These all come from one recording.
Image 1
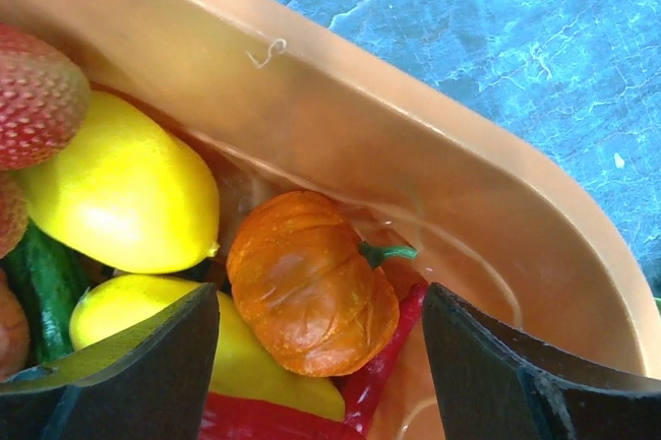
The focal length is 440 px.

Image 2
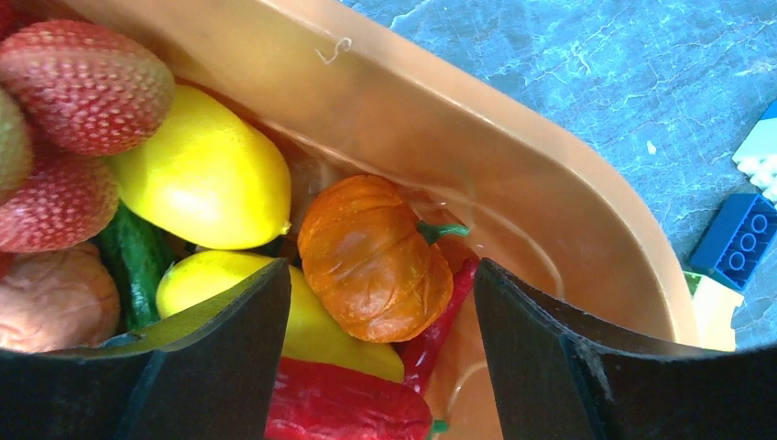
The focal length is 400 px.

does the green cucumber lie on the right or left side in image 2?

left

